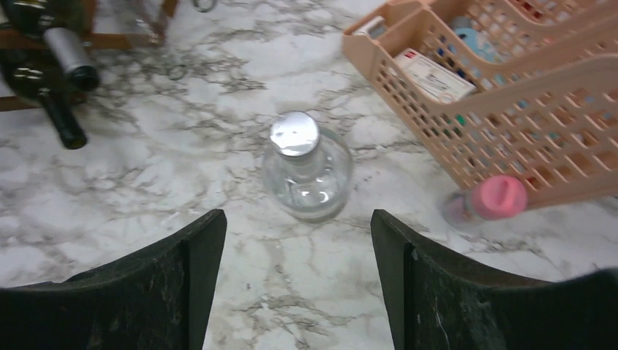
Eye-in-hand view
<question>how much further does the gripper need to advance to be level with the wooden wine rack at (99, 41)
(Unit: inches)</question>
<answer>13.3</answer>
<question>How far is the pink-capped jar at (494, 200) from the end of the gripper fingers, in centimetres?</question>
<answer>23.1</answer>
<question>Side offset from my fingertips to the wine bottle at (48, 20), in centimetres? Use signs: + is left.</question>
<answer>+27.3</answer>
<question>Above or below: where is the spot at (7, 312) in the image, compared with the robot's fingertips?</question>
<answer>Below</answer>
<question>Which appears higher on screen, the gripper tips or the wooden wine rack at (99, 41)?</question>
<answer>The wooden wine rack at (99, 41)</answer>
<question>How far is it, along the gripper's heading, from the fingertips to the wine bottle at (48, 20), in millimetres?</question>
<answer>261</answer>
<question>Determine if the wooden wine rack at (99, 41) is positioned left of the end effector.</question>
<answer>Yep</answer>
